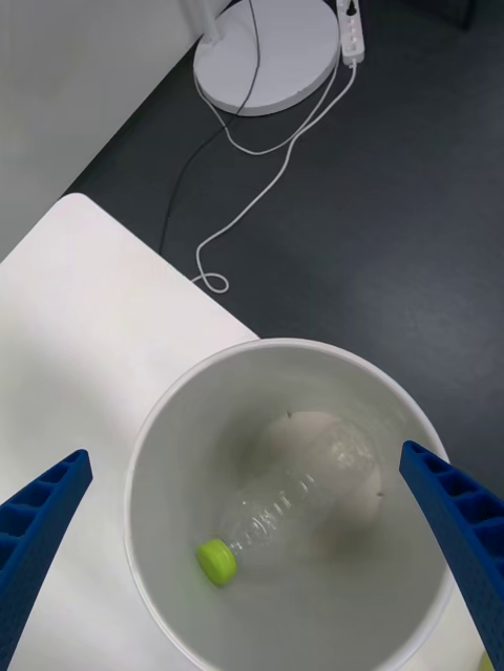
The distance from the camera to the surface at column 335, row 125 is 143.3 centimetres.
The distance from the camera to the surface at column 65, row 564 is 50.3 centimetres.
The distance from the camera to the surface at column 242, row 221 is 140.7 centimetres.
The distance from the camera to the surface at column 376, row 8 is 154.3 centimetres.
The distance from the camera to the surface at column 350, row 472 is 43.9 centimetres.
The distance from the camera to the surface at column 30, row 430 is 56.4 centimetres.
